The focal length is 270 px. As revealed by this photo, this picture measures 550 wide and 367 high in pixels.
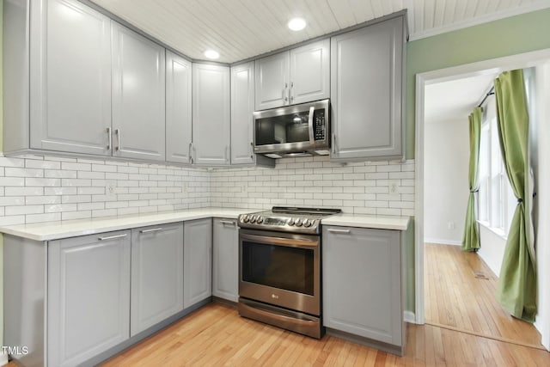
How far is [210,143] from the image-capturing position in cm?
295

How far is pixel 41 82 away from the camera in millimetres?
1723

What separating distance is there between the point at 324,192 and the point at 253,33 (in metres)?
1.65

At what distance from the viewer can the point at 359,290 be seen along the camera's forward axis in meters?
2.03

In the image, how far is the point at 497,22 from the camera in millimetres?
2100

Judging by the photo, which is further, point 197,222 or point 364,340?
point 197,222

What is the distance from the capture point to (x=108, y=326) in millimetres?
1825

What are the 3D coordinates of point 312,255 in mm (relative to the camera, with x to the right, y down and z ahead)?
(302, 584, 2164)

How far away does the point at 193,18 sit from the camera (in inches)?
84.7

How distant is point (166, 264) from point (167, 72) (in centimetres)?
179

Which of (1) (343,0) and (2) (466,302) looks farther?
(2) (466,302)

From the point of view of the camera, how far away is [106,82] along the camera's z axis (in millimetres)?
2076

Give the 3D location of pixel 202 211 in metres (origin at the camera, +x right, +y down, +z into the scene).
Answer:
(-0.83, 0.31, 3.04)

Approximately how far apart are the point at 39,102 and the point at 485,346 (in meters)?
3.59

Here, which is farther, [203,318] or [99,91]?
[203,318]

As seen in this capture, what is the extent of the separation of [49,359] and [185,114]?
85.1 inches

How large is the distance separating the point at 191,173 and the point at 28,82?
5.83 ft

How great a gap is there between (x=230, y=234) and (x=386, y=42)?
2179 millimetres

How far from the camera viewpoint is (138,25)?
7.39 feet

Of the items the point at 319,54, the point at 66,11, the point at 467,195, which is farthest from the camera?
the point at 467,195

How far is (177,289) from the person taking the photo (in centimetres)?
237

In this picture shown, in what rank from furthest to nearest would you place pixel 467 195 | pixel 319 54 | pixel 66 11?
pixel 467 195, pixel 319 54, pixel 66 11

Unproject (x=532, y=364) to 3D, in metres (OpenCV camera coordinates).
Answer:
(1.75, 1.23, 1.81)
